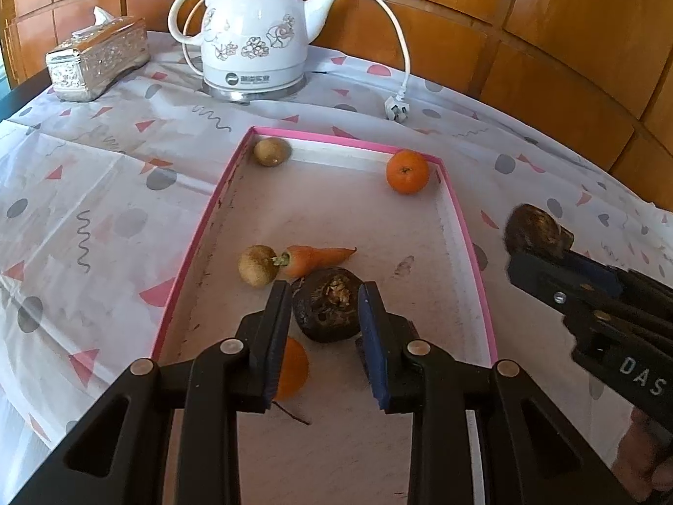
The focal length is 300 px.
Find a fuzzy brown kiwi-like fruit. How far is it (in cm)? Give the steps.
Position in the image: (258, 269)
Edge pixels: (253, 245), (262, 286)
Size in the image = √((262 - 253)² + (286 - 245)²) = 42 px
True size ≈ 2.6 cm
Depth = focal length · true size / size in the image = 300 · 2.6 / 42 = 18.6 cm
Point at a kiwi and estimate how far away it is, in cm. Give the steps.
Position in the image: (272, 152)
Edge pixels: (254, 155), (290, 148)
Size in the image = √((290 - 254)² + (155 - 148)²) = 37 px
True size ≈ 3.4 cm
Depth = focal length · true size / size in the image = 300 · 3.4 / 37 = 27.6 cm
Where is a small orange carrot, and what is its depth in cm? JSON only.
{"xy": [296, 261], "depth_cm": 17.9}
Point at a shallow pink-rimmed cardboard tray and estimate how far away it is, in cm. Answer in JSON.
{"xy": [331, 196], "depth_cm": 25.6}
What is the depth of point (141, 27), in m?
0.386
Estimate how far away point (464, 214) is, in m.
0.272
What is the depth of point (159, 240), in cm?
20.4
